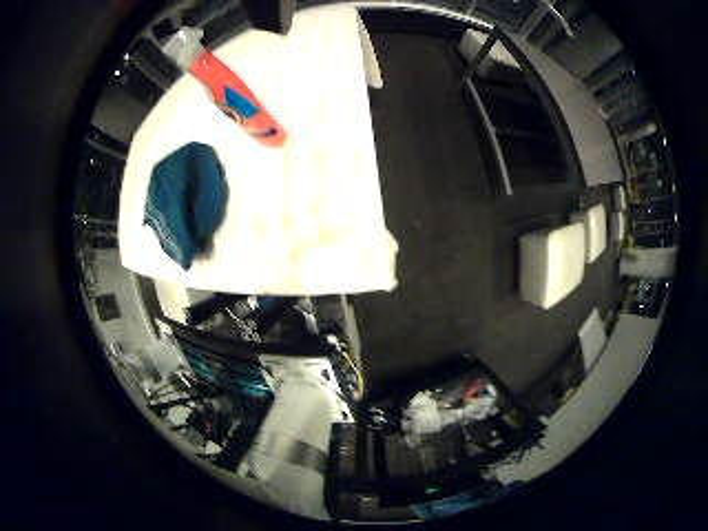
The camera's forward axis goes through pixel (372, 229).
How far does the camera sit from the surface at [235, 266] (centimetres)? 26.4 centimeters
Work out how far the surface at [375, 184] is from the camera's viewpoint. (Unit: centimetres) 28.6 centimeters
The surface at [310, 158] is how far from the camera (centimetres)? 28.8 centimeters
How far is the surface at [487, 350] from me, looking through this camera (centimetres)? 81.9 centimeters
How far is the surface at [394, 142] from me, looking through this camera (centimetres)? 95.4 centimeters
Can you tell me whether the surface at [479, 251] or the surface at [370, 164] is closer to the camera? the surface at [370, 164]
